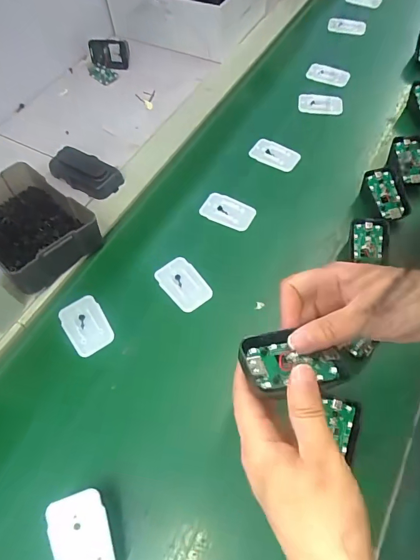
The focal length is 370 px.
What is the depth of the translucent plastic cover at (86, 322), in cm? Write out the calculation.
Edges: (72, 302), (100, 350)
Actual size ≈ 6.2 cm
Size in the image = sqrt((100 - 72)^2 + (350 - 302)^2) = 56 px
Distance = focal length * actual size / size in the image = 370 * 6.2 / 56 = 41.0 cm
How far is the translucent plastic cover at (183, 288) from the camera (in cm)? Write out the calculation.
Edges: (166, 264), (201, 306)
Actual size ≈ 6.5 cm
Size in the image = sqrt((201 - 166)^2 + (306 - 264)^2) = 55 px
Distance = focal length * actual size / size in the image = 370 * 6.5 / 55 = 43.7 cm
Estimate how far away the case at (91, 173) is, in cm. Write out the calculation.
Edges: (54, 156), (117, 191)
Actual size ≈ 10.1 cm
Size in the image = sqrt((117 - 54)^2 + (191 - 156)^2) = 72 px
Distance = focal length * actual size / size in the image = 370 * 10.1 / 72 = 51.9 cm
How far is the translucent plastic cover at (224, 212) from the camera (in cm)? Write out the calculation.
Edges: (204, 202), (251, 223)
Actual size ≈ 6.9 cm
Size in the image = sqrt((251 - 204)^2 + (223 - 202)^2) = 51 px
Distance = focal length * actual size / size in the image = 370 * 6.9 / 51 = 50.1 cm
